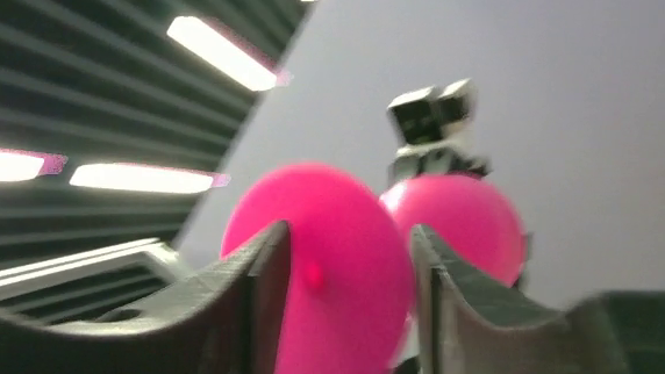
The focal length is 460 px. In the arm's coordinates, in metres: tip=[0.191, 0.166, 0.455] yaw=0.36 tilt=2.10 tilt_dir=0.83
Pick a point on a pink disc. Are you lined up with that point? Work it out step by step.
Pink disc: at (326, 294)
Spot straight below the gripper: (359, 224)
Gap right in the picture ≈ -0.024 m
Gap up in the picture ≈ 0.002 m
Picture right, in the arm's axes = (cos(yaw), sin(yaw)) = (cos(0.36), sin(0.36)) = (0.936, 0.352)
Picture up, in the arm's axes = (-sin(yaw), cos(yaw)) = (-0.352, 0.936)
Move = gap right * picture right + gap up * picture up = -0.024 * (0.936, 0.352) + 0.002 * (-0.352, 0.936) = (-0.023, -0.007) m
New position = tip + move = (0.191, 0.166) + (-0.023, -0.007) = (0.168, 0.159) m
Length of the move = sqrt((-0.023)^2 + (-0.007)^2) = 0.024 m
Lined up (within 0.02 m)? 0.024 >= 0.02, so no
